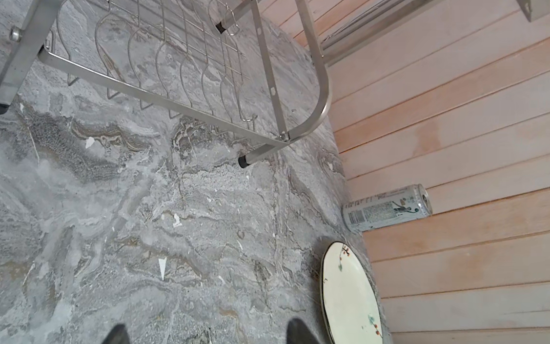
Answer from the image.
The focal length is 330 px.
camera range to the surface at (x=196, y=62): 18.1 inches
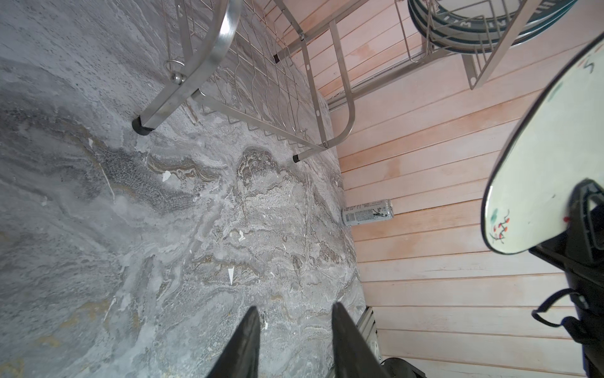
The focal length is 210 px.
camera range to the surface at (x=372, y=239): 30.2 inches
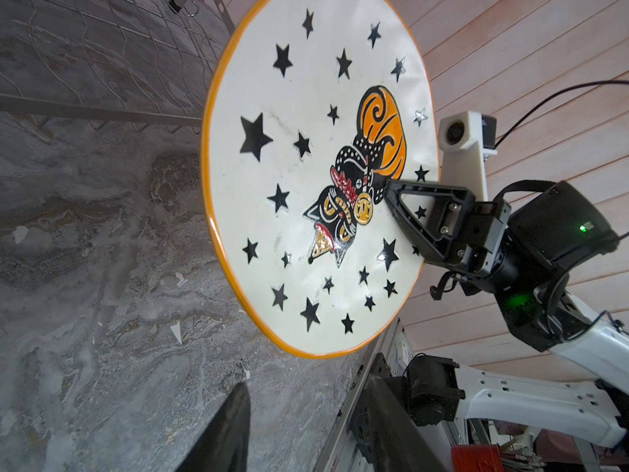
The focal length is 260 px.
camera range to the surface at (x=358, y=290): 7.9 inches
